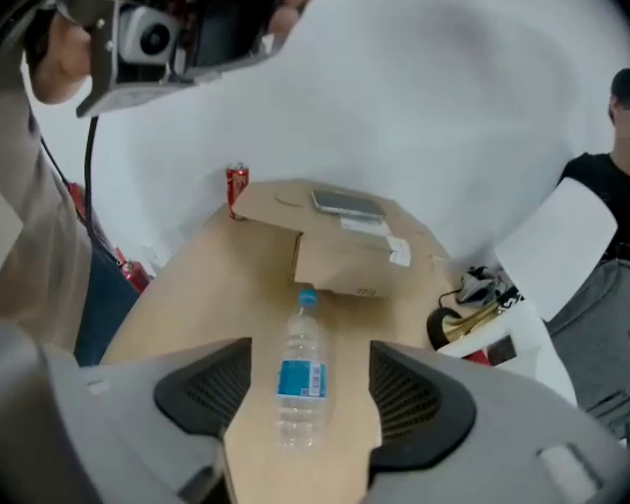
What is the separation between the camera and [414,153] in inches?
13.54

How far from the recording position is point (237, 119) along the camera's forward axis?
0.33 metres

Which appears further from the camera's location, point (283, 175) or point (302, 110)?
point (283, 175)

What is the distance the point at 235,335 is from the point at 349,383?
7.01 inches

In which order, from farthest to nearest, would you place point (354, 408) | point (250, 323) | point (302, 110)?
point (302, 110)
point (250, 323)
point (354, 408)

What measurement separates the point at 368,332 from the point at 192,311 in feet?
0.96

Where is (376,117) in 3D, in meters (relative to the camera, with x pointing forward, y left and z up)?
(0.308, -0.130, 0.283)

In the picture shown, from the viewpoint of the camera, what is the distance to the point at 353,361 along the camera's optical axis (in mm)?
236

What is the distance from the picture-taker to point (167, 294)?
23.3cm

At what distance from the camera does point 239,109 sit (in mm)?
312

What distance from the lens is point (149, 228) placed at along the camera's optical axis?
0.49 meters

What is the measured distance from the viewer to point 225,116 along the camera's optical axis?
0.32 metres

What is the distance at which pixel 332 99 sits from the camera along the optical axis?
0.29 metres

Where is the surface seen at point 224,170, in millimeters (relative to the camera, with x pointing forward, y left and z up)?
(405, 235, 217)

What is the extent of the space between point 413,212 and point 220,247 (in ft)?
1.61

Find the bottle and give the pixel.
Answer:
(303, 371)

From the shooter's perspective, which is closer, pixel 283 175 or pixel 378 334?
pixel 378 334

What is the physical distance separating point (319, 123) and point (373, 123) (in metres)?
0.12
